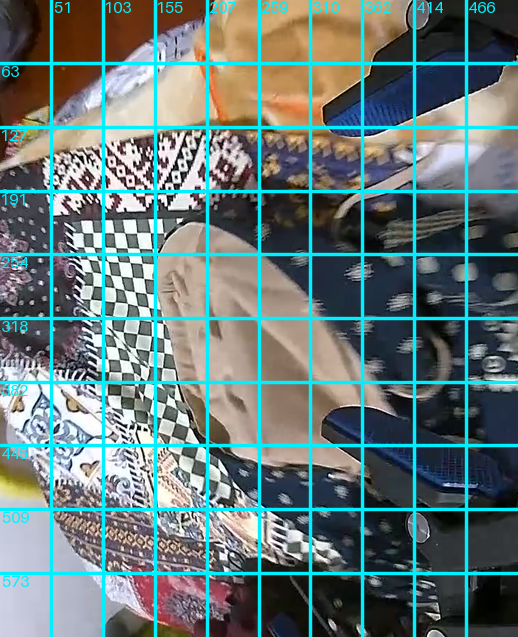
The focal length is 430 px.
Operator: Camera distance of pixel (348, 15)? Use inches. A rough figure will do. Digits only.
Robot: 7
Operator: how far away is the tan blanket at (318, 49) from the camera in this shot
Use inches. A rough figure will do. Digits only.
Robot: 8
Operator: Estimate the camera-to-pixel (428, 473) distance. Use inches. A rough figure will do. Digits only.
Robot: 3
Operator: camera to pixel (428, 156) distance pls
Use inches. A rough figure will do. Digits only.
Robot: 7
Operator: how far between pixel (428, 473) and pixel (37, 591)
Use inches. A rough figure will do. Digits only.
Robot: 62
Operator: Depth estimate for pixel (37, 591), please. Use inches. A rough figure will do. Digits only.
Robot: 44
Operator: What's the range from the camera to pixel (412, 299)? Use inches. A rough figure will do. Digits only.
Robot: 9
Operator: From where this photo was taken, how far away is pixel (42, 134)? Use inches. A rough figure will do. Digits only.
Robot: 16
